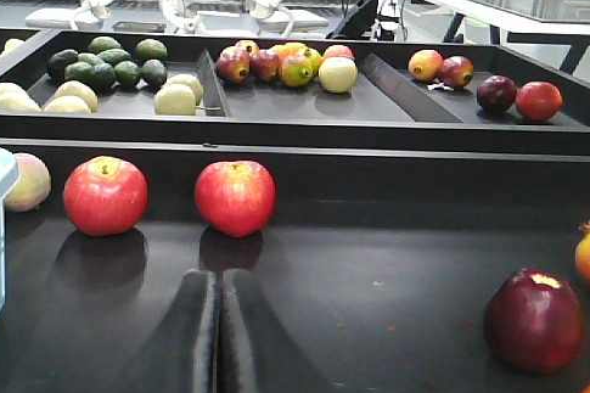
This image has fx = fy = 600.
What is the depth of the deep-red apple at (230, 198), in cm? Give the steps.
Physical size ≈ 9.5 cm
Edges: (195, 198), (274, 198)
Size in pixels = 274 - 195 = 79 px
Distance from the camera = focal length * physical size / size in pixels = 600 * 9.5 / 79 = 72.2 cm
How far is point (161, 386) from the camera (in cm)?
7.6
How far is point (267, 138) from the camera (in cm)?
92.1
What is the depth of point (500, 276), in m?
0.668
